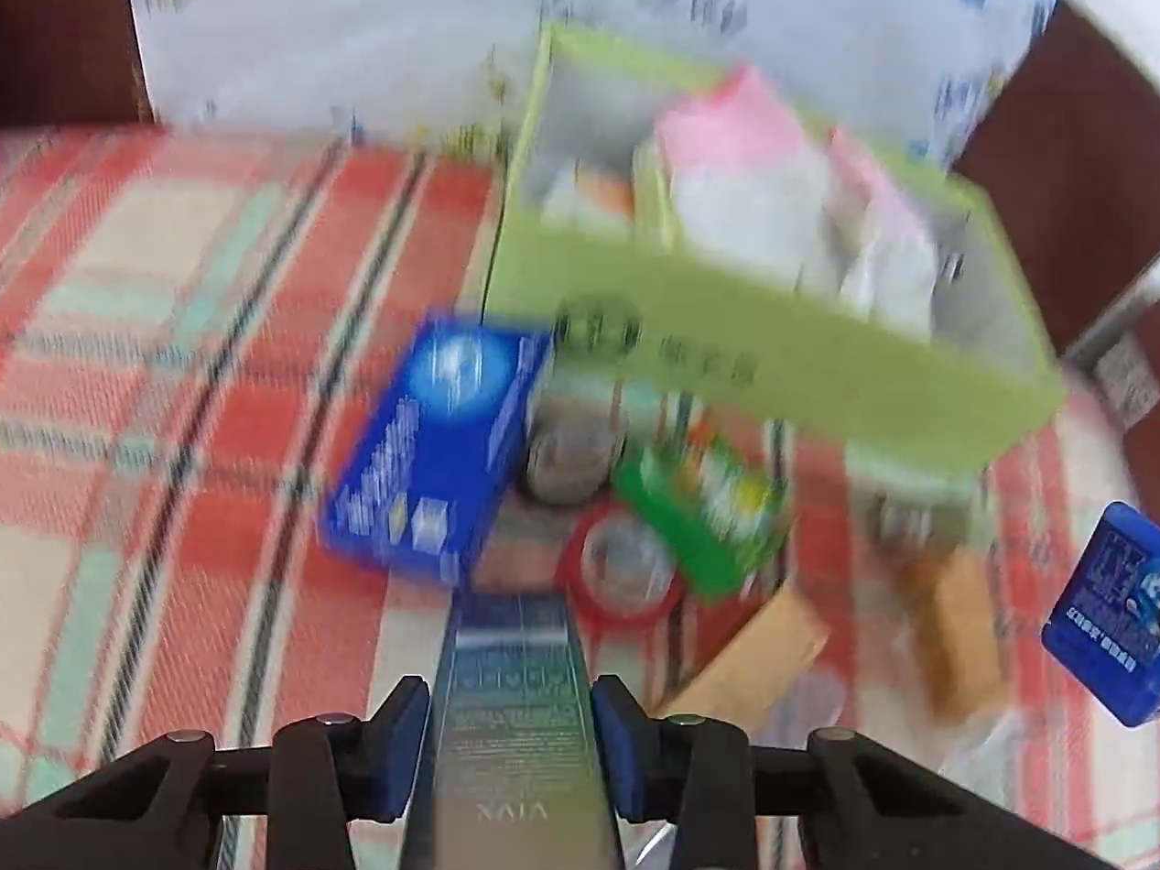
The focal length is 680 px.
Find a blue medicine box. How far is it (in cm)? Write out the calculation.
Position in the image: (420, 489)
Endpoints: (374, 410), (512, 470)
Size in the image = √((512 - 374)² + (470 - 410)²) = 150 px
Actual size ≈ 5.7 cm
Distance from the camera = focal length · actual size / size in the image = 680 · 5.7 / 150 = 25.8 cm
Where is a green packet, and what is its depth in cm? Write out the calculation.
Position in the image: (715, 510)
Endpoints: (662, 442), (760, 566)
Size in the image = √((760 - 662)² + (566 - 442)²) = 158 px
Actual size ≈ 6.0 cm
Distance from the camera = focal length · actual size / size in the image = 680 · 6.0 / 158 = 25.8 cm
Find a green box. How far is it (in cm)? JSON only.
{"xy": [634, 311], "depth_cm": 25.5}
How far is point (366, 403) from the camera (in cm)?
27.4
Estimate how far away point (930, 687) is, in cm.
26.8
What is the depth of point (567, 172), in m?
0.330
